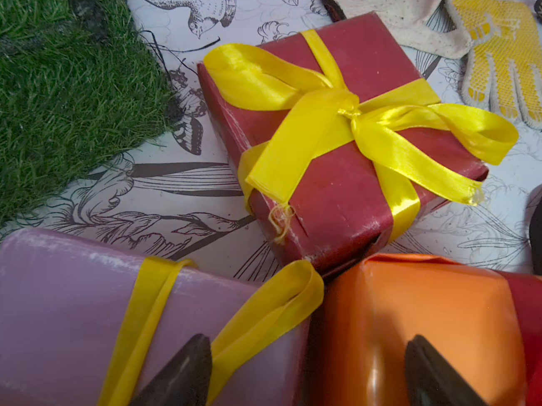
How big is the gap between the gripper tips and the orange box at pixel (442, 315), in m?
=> 0.049 metres, roughly.
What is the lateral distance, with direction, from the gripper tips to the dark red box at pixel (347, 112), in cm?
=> Estimate: 2.1 centimetres right.
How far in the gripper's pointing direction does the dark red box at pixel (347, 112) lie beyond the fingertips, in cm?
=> That'd be 9.6 centimetres.
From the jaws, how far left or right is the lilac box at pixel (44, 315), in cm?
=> That's 10.1 centimetres left.
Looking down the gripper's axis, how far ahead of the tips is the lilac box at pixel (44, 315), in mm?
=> Around 13 millimetres to go.
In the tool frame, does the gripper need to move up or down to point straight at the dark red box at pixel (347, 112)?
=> The gripper should go up.
